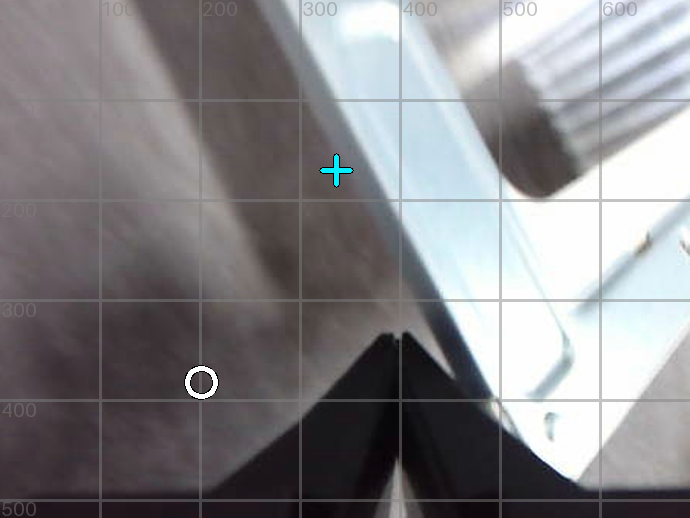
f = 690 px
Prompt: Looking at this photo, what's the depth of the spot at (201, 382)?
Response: 0.14m

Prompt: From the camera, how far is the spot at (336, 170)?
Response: 0.18m

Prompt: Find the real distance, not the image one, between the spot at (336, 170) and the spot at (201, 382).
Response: 0.06m

